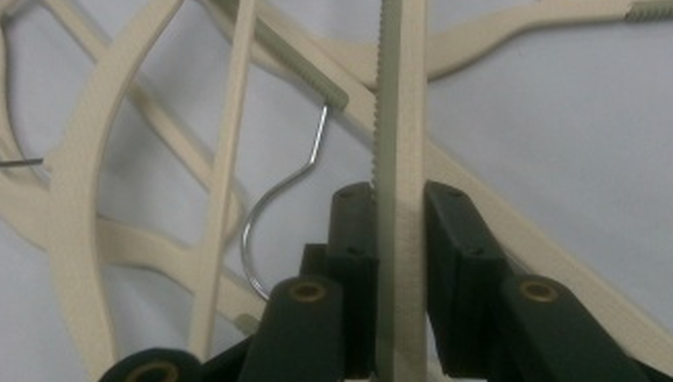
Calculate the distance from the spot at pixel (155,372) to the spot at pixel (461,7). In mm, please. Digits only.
166
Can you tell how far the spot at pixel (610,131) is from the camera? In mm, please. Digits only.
149
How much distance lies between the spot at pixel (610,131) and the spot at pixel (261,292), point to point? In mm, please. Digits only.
130
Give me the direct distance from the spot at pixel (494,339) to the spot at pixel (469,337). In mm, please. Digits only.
4
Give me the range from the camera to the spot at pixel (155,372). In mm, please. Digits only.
58
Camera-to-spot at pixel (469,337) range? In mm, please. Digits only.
72
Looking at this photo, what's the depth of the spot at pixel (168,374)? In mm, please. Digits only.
58
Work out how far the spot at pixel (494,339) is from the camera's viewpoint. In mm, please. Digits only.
69
